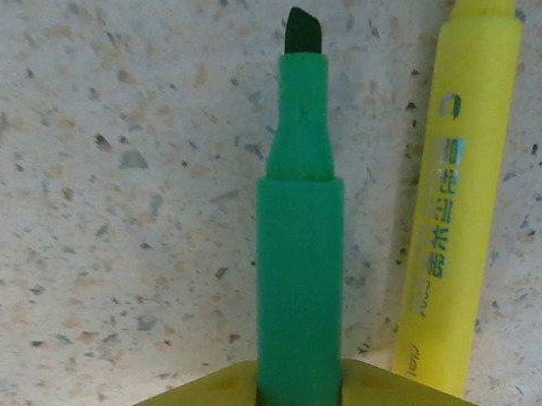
If a detector's box for the yellow pen @ column 478, row 42 landed squarely on the green pen @ column 299, row 259, is the box displaced to the right or left of where it belongs?
Answer: Left
Which way do you tap the green pen @ column 299, row 259, left or right in this view, to open the gap between it and the yellow pen @ column 478, row 42?
Answer: Left
